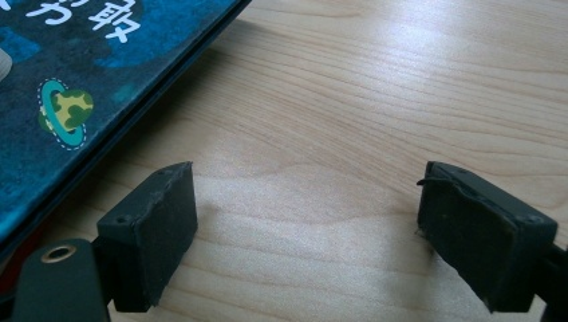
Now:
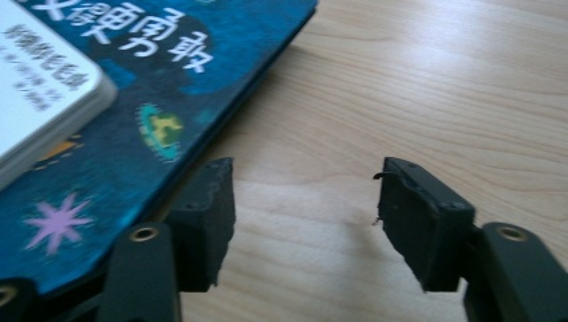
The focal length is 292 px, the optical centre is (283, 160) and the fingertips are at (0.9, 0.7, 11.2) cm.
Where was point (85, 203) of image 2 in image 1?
out of view
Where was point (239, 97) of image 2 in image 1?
[171, 71]
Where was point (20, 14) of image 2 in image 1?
out of view
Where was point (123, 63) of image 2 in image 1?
[27, 32]
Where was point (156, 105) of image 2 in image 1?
[62, 80]
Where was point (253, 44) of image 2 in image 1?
[192, 11]
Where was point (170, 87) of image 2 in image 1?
[84, 60]
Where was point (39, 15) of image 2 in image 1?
out of view
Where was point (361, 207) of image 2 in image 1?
[324, 201]
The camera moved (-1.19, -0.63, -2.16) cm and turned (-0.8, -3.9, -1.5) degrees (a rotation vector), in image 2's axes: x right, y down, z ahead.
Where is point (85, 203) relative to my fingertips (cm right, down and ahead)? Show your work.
In image 1: out of view, so can't triangulate
Depth by eye ≈ 10.0 cm
Right of the camera = (x - centre x) * depth / focal length = (85 - 283) * 10.0 / 292 = -6.8 cm
Down from the camera = (y - centre y) * depth / focal length = (203 - 160) * 10.0 / 292 = 1.5 cm
From the fingertips = (right, down, depth) - fingertips = (-6.8, 1.5, 10.0) - (0.9, 0.7, 11.2) = (-7.7, 0.8, -1.2) cm
Between the fingers? no
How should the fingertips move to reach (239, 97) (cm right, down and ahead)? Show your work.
In image 1: (171, 71)
Lens distortion: small
With the camera's turn undone = (171, 71) rotated by (0.8, 3.9, 1.5) degrees = (195, 66)
Parallax in x = 195 - 239 = -44 px
Pixels from centre = 195 - 283 = -88 px
Depth = (focal length * move right - pixels from centre * move ahead) / parallax = (292 * (-1.19) - (-88) * (-2.16)) / (-44) = (-347.48 - 190.08) / (-44) = -537.56 / (-44) = 12.2 cm
Right of the camera = (x - centre x) * depth / focal length = (239 - 283) * 12.2 / 292 = -1.8 cm
Down from the camera = (y - centre y) * depth / focal length = (97 - 160) * 12.2 / 292 = -2.6 cm
From the fingertips = (right, down, depth) - fingertips = (-1.8, -2.6, 12.2) - (0.9, 0.7, 11.2) = (-2.7, -3.3, 1.0) cm
Between the fingers? no
